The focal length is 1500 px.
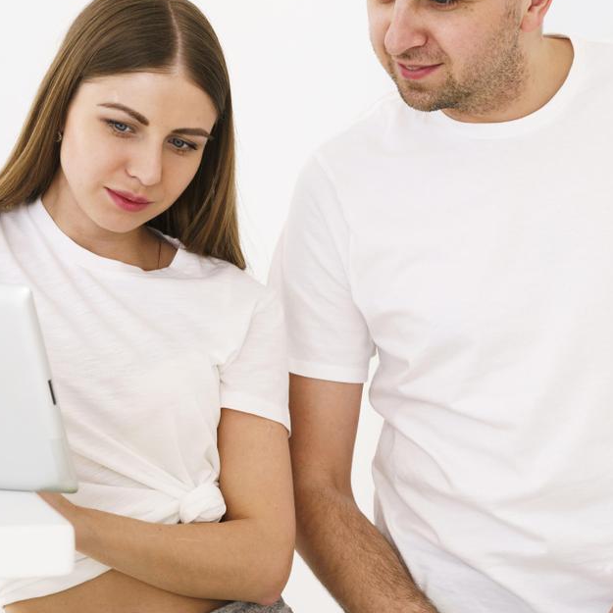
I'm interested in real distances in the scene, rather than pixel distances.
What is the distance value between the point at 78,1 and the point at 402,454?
6.78 feet

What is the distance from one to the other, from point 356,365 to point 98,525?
527mm

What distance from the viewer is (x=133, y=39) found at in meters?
1.71

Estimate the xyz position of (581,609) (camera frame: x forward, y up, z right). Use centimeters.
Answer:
(181, -37, 33)

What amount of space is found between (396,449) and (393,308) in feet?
0.61

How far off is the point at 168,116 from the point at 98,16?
15 centimetres

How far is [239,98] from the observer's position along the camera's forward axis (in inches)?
147

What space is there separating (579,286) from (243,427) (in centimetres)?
44

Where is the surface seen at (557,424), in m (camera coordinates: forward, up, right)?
(1.80, -0.14, 0.30)

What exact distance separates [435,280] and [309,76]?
6.52 feet

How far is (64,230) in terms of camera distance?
5.86 feet

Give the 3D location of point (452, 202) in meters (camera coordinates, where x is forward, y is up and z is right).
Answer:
(1.87, 0.13, 0.18)

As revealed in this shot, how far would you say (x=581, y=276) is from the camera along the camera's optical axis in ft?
5.94

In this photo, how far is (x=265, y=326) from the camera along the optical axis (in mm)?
1785

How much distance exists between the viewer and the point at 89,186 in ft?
5.60

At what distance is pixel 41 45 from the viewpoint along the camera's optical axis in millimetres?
3586

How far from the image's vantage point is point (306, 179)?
195 cm

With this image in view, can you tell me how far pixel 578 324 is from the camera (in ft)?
5.90
